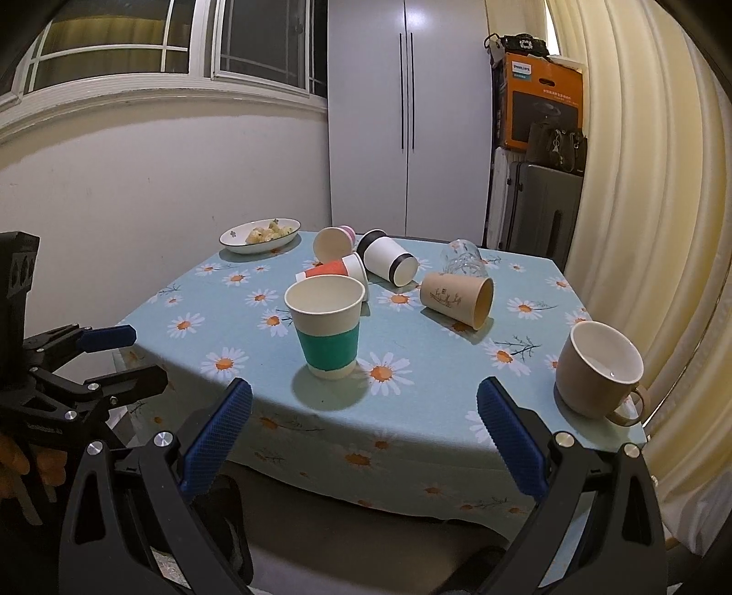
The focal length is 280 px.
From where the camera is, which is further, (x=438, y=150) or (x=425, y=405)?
(x=438, y=150)

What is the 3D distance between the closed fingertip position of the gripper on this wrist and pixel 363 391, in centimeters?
15.3

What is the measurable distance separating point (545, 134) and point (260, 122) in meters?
1.26

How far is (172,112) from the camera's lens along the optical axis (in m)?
0.56

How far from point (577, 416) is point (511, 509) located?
0.487 ft

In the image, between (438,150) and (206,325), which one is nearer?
(206,325)

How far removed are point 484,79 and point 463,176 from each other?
649 mm

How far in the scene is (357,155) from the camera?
62.11 inches

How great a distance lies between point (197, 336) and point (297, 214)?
1.26 meters

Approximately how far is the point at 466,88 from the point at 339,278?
63.86 inches

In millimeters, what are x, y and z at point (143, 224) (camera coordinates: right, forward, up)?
(-631, 603, 230)

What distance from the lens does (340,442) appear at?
0.842ft

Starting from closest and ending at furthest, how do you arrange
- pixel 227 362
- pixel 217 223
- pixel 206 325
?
pixel 227 362 < pixel 206 325 < pixel 217 223

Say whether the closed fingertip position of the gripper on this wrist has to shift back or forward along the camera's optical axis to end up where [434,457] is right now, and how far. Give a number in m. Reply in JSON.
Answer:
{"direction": "forward", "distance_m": 0.098}

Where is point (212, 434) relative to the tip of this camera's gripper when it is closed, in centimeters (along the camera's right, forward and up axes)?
(-5.0, -5.4, -0.6)

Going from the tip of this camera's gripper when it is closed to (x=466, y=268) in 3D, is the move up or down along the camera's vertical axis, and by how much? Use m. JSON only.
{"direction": "up", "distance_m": 0.088}

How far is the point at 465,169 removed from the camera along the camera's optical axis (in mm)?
1443

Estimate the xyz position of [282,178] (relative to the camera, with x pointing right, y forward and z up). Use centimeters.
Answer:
(-39.9, 126.9, 62.8)

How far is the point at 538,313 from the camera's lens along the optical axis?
1.245 feet

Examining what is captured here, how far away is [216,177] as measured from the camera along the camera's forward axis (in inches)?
33.41

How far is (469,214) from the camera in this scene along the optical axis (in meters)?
1.58

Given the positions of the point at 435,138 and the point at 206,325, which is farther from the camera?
the point at 435,138

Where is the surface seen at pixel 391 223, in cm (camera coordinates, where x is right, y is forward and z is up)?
(18.7, 175.5, 52.0)

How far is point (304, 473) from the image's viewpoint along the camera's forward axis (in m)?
0.34

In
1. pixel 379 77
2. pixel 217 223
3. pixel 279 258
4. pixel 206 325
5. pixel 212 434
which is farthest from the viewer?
pixel 379 77

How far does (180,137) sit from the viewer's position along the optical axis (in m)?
0.64

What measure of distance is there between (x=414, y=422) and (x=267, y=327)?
230 mm
